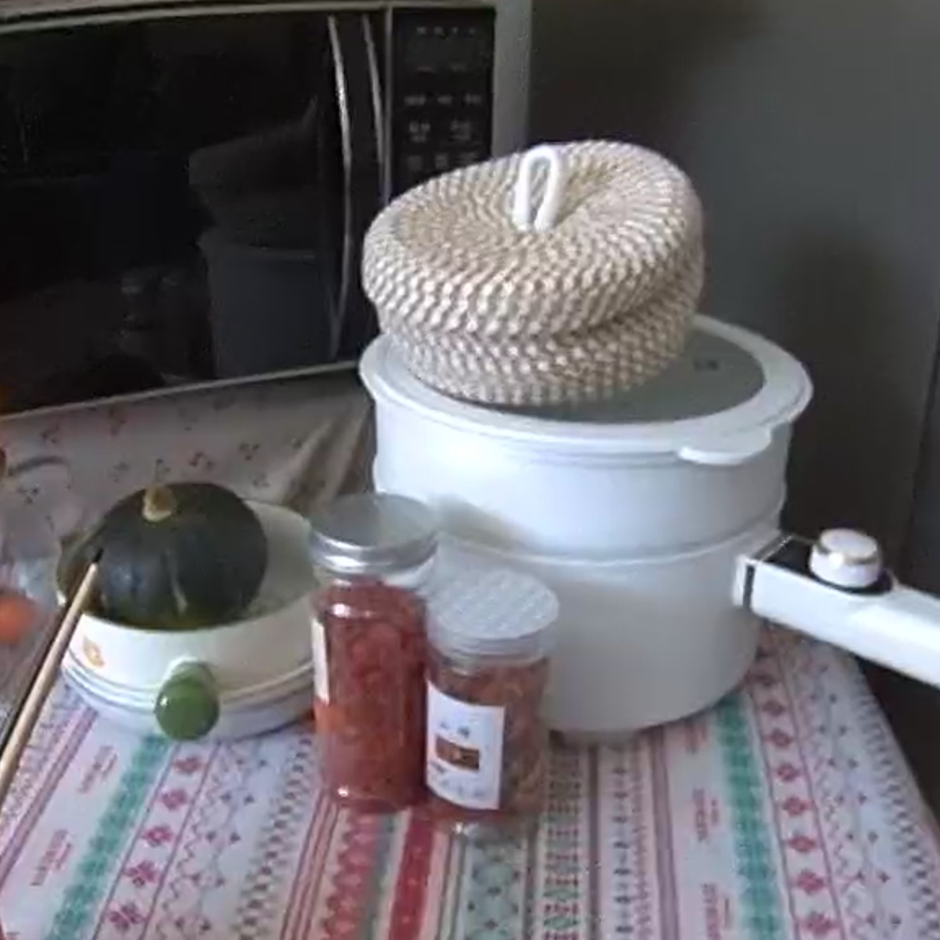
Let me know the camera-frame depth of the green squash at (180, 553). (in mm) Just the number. 607
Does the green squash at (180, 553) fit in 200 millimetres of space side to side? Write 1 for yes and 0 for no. 1
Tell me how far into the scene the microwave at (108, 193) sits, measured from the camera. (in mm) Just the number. 665
